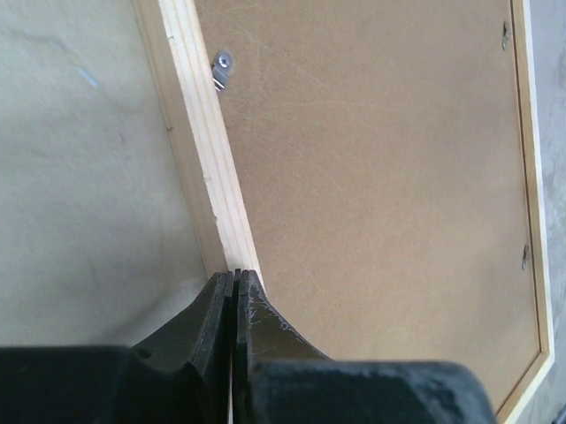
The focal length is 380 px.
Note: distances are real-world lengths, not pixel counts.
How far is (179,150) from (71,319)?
74mm

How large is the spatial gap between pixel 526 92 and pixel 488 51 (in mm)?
75

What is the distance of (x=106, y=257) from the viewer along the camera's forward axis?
0.135 meters

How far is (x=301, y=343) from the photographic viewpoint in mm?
79

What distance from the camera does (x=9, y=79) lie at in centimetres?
11.4

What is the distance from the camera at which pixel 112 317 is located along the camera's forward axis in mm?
137

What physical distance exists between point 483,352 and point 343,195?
22.4 cm

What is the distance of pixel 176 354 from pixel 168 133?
0.332 ft

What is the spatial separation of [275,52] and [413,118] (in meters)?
0.118

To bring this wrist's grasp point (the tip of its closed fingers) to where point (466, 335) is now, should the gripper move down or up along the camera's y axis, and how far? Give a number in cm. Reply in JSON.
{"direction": "down", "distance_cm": 7.3}

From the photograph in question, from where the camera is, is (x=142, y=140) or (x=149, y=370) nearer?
(x=149, y=370)

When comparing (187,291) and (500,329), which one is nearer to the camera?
(187,291)

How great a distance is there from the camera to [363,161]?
225 mm

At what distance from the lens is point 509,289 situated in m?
0.370

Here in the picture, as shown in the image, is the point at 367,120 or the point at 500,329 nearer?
the point at 367,120

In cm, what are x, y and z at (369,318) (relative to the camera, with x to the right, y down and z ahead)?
(5.1, 6.4, 23.0)

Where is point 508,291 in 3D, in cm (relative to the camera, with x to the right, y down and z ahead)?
(20.8, 7.4, 36.6)

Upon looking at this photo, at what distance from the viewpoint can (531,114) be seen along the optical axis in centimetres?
37.6

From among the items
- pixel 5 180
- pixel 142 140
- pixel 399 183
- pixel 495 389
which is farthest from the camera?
pixel 495 389

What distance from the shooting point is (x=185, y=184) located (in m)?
0.153

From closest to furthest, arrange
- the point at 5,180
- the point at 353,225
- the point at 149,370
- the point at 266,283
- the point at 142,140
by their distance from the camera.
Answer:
1. the point at 149,370
2. the point at 5,180
3. the point at 142,140
4. the point at 266,283
5. the point at 353,225

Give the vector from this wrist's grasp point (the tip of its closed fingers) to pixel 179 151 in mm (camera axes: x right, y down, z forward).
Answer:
(-23, -51, 3)

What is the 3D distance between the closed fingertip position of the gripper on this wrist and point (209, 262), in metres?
0.019

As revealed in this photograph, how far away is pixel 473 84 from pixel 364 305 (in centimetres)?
20.5

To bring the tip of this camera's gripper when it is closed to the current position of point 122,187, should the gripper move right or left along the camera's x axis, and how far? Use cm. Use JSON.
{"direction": "left", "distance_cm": 4.2}

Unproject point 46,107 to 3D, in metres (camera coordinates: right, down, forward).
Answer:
(-0.079, -0.035, 0.121)

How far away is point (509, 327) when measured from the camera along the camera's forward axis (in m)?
0.372
